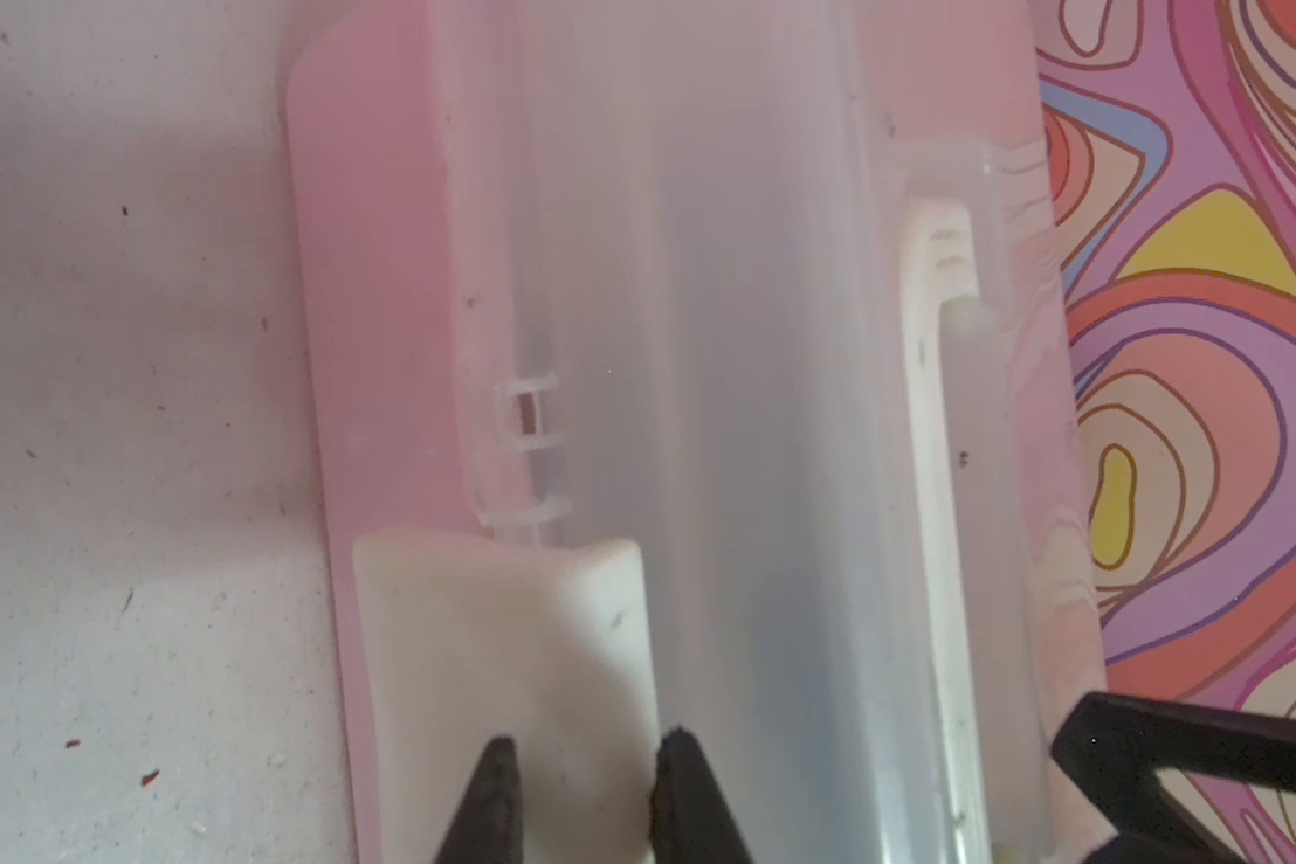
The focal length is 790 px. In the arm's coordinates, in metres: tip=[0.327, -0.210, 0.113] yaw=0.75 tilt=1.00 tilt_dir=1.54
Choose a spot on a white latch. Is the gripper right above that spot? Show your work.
White latch: pixel (496, 634)
Going straight down, the gripper lands at: (574, 793)
Error right in the picture ≈ -0.005 m
Error up in the picture ≈ 0.017 m
Picture right, in the arm's axes = (cos(yaw), sin(yaw)) = (cos(0.75), sin(0.75)) = (0.732, 0.682)
Picture up, in the arm's axes = (-sin(yaw), cos(yaw)) = (-0.682, 0.732)
Move = error right · picture right + error up · picture up = -0.005 · (0.732, 0.682) + 0.017 · (-0.682, 0.732) = (-0.015, 0.009) m
Goal = tip + move = (0.327, -0.210) + (-0.015, 0.009) = (0.312, -0.201) m
Length of the move = √((-0.015)² + 0.009²) = 0.017 m
Lined up (within 0.02 m)? 0.017 < 0.02, so yes
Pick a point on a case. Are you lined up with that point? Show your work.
Case: pixel (726, 258)
Going straight down, the gripper lands at: (574, 793)
Error right in the picture ≈ 0.017 m
Error up in the picture ≈ 0.064 m
Picture right, in the arm's axes = (cos(yaw), sin(yaw)) = (cos(0.75), sin(0.75)) = (0.732, 0.682)
Picture up, in the arm's axes = (-sin(yaw), cos(yaw)) = (-0.682, 0.732)
Move = error right · picture right + error up · picture up = 0.017 · (0.732, 0.682) + 0.064 · (-0.682, 0.732) = (-0.031, 0.058) m
Goal = tip + move = (0.327, -0.210) + (-0.031, 0.058) = (0.296, -0.152) m
Length of the move = √((-0.031)² + 0.058²) = 0.066 m
Lined up (within 0.02 m)? 0.066 ≥ 0.02, so no
